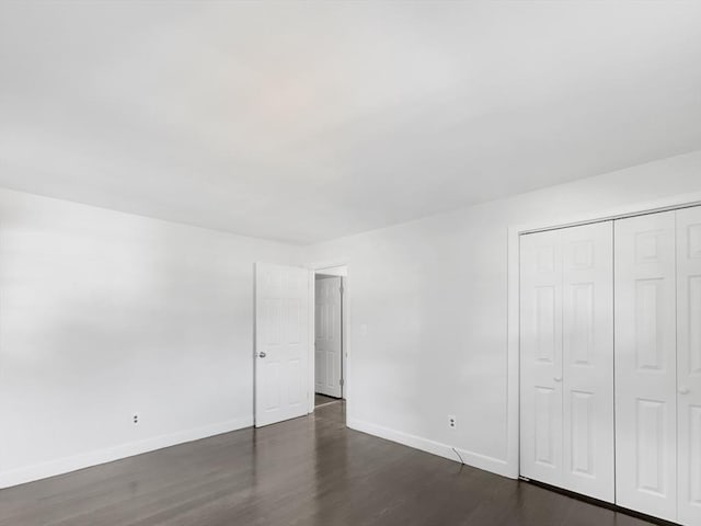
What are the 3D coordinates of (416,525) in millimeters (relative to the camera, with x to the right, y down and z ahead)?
(457, 1808, 2652)

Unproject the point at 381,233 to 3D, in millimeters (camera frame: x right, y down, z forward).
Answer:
(386, -359, 4762)

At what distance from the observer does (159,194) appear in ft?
11.3

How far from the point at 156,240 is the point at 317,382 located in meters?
4.09

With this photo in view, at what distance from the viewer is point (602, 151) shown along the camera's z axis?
8.47 feet

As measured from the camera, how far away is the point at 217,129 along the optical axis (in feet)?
7.34

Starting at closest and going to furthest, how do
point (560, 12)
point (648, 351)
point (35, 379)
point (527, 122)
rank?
point (560, 12)
point (527, 122)
point (648, 351)
point (35, 379)

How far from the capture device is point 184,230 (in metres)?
4.55

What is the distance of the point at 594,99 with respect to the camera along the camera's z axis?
193 cm

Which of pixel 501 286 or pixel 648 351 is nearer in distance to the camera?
pixel 648 351

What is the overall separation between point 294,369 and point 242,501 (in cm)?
250

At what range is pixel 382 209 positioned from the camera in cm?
396

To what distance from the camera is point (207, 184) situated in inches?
126

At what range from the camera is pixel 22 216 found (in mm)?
3424

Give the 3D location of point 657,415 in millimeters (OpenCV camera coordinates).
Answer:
(2175, 1082, 2725)

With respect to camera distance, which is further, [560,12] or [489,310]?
[489,310]

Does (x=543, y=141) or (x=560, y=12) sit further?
(x=543, y=141)

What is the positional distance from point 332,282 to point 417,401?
128 inches

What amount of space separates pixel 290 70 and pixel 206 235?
3459 mm

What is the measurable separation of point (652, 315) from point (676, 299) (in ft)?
0.59

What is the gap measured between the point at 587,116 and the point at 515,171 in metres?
0.85

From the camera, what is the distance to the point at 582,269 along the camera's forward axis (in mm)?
3131

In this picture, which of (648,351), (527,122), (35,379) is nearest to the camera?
(527,122)
